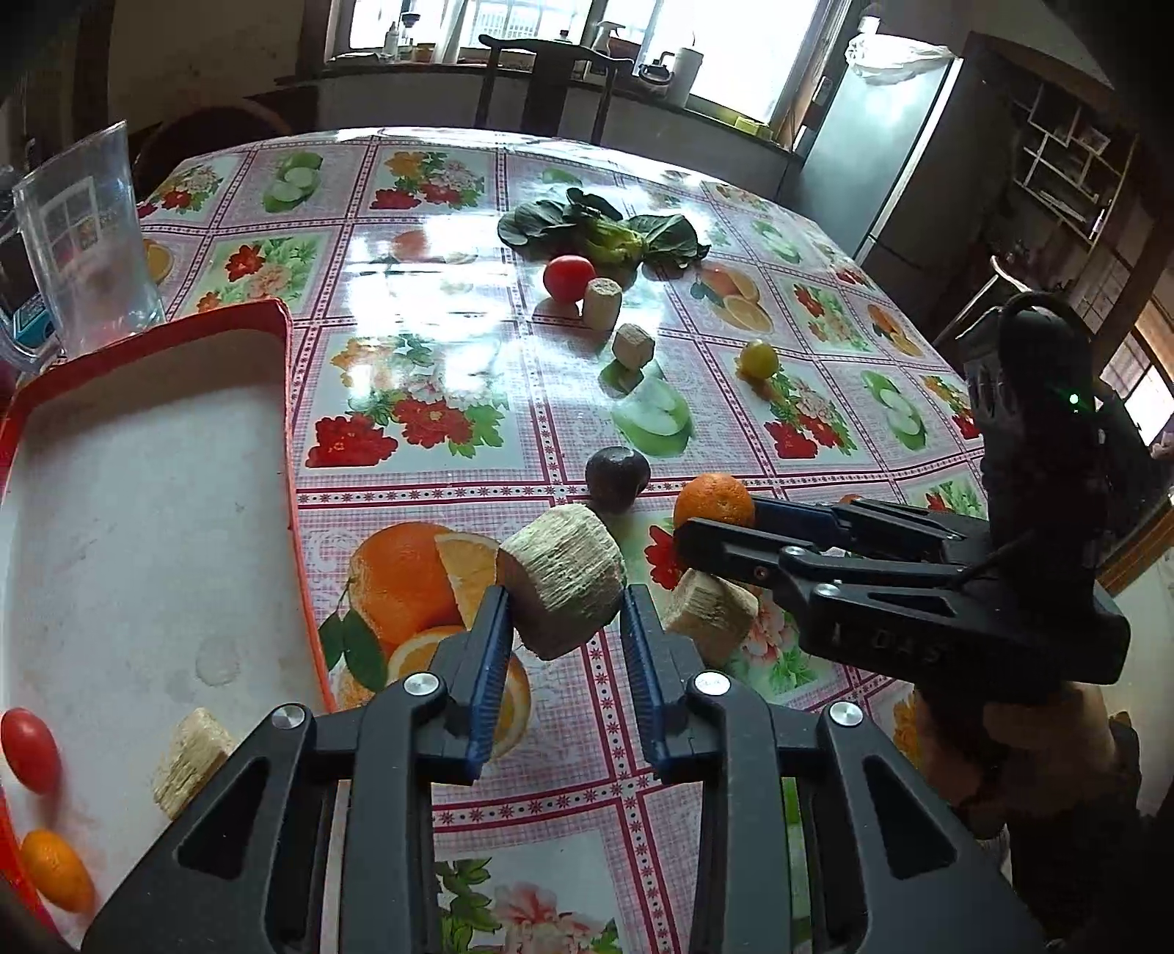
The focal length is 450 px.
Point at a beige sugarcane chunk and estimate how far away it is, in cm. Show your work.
Location: (560, 568)
Edge pixels: (532, 522), (592, 635)
Size in the image = sqrt((592 - 532)**2 + (635 - 522)**2) = 128 px
Physical size ~ 3.3 cm
Depth = focal length * physical size / size in the image = 450 * 3.3 / 128 = 11.6 cm
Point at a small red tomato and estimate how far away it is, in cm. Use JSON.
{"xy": [569, 273], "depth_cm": 25.8}
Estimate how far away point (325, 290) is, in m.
0.241
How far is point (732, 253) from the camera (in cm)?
38.1
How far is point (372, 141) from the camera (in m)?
0.309
